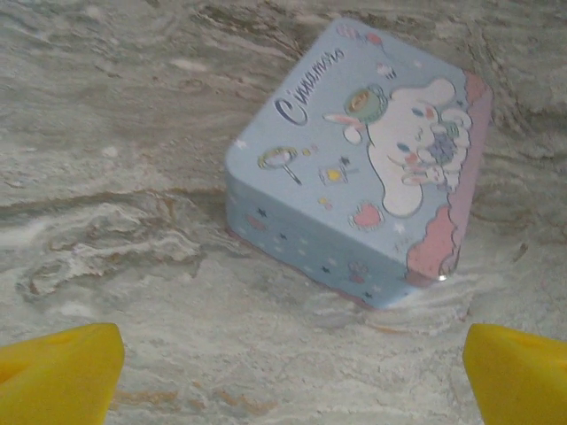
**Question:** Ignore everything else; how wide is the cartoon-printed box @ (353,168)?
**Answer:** ~12.8cm

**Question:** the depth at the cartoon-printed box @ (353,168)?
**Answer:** ~18.8cm

